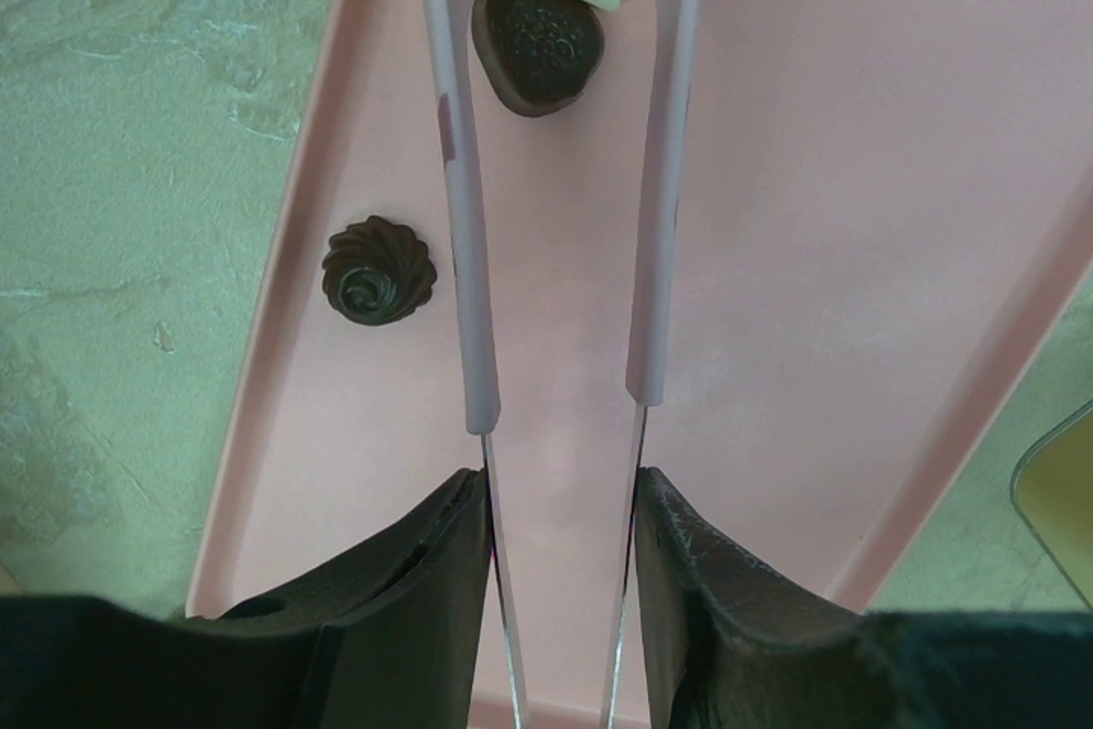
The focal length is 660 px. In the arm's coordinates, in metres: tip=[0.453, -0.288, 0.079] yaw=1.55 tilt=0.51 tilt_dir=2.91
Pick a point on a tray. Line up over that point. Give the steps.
Tray: pixel (934, 135)
Where the gripper would land: (550, 392)
Error right in the image: about 0.111 m
Error up in the image: about 0.076 m
Image right, in the arm's axes = (cos(yaw), sin(yaw)) = (cos(1.55), sin(1.55)) = (0.021, 1.000)
Image up, in the arm's axes = (-sin(yaw), cos(yaw)) = (-1.000, 0.021)
Move = error right * image right + error up * image up = 0.111 * (0.021, 1.000) + 0.076 * (-1.000, 0.021) = (-0.074, 0.113) m
Goal = tip + move = (0.453, -0.288) + (-0.074, 0.113) = (0.379, -0.175) m
Distance to move = sqrt((-0.074)^2 + 0.113^2) = 0.135 m
Lined up before moving (within 0.02 m)? 0.135 >= 0.02, so no
